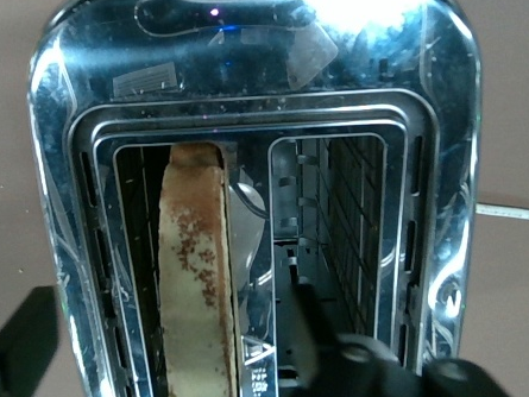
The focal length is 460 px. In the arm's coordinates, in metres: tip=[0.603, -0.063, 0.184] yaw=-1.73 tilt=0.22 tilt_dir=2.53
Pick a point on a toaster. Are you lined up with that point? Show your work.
Toaster: at (326, 64)
Going straight down, the gripper lands at: (173, 298)
Error right in the picture ≈ 0.048 m
Error up in the picture ≈ 0.084 m
Picture right, in the arm's axes = (cos(yaw), sin(yaw)) = (cos(-1.73), sin(-1.73)) = (-0.159, -0.987)
Picture up, in the arm's axes = (-sin(yaw), cos(yaw)) = (0.987, -0.159)
Move = error right * picture right + error up * picture up = 0.048 * (-0.159, -0.987) + 0.084 * (0.987, -0.159) = (0.075, -0.061) m
New position = tip + move = (0.603, -0.063) + (0.075, -0.061) = (0.678, -0.124) m
Length of the move = sqrt(0.075^2 + (-0.061)^2) = 0.097 m
Lined up (within 0.02 m)? 0.097 >= 0.02, so no
